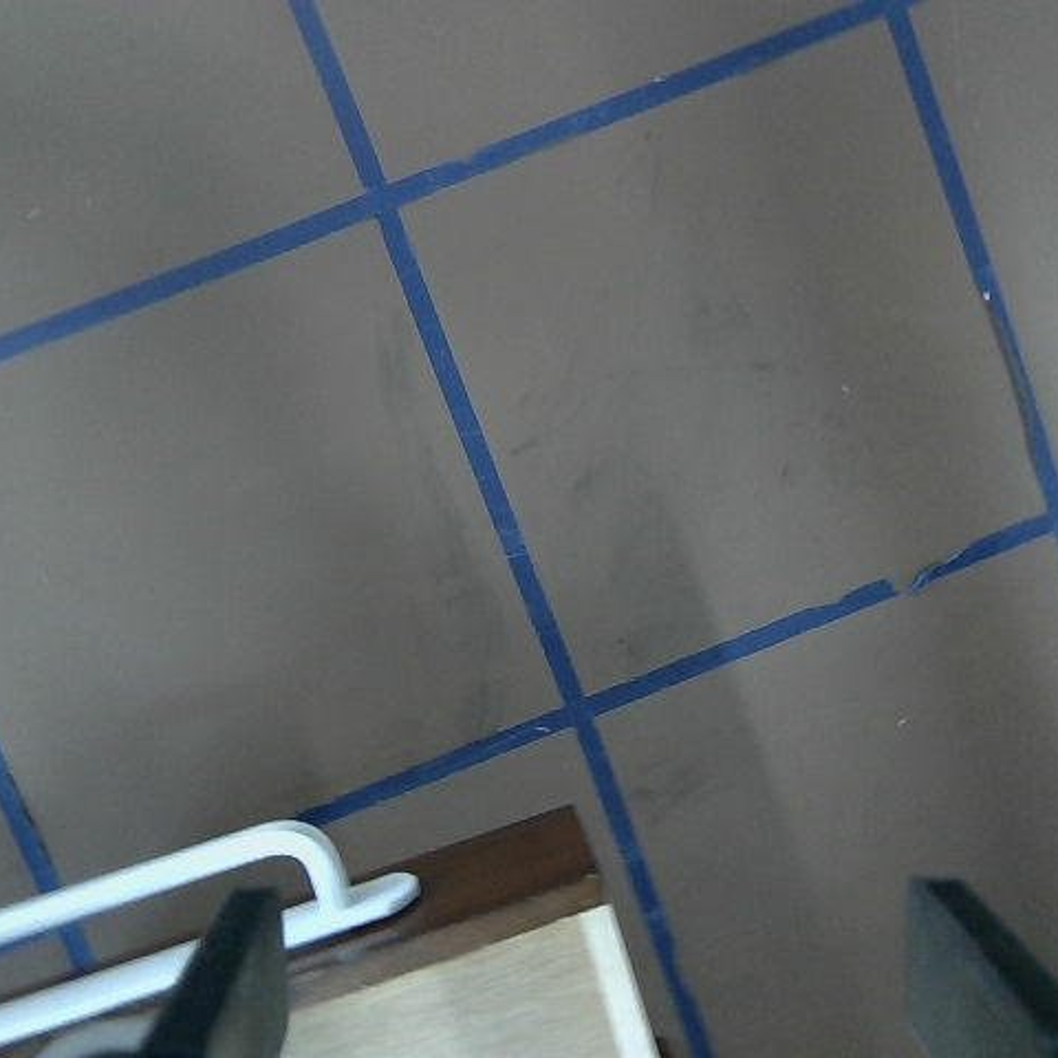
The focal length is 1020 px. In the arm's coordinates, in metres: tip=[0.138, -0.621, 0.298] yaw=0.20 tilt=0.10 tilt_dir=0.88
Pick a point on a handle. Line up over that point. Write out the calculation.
Handle: pixel (342, 904)
Spot straight below the gripper: (490, 639)
Error right in the picture ≈ -0.054 m
Error up in the picture ≈ -0.059 m
Picture right, in the arm's axes = (cos(yaw), sin(yaw)) = (cos(0.20), sin(0.20)) = (0.980, 0.199)
Picture up, in the arm's axes = (-sin(yaw), cos(yaw)) = (-0.199, 0.980)
Move = error right × picture right + error up × picture up = -0.054 × (0.980, 0.199) + (-0.059) × (-0.199, 0.980) = (-0.041, -0.069) m
New position = tip + move = (0.138, -0.621) + (-0.041, -0.069) = (0.097, -0.690) m
Distance to move = √((-0.041)² + (-0.069)²) = 0.080 m
Lined up to begin with (within 0.02 m)? 0.080 ≥ 0.02, so no
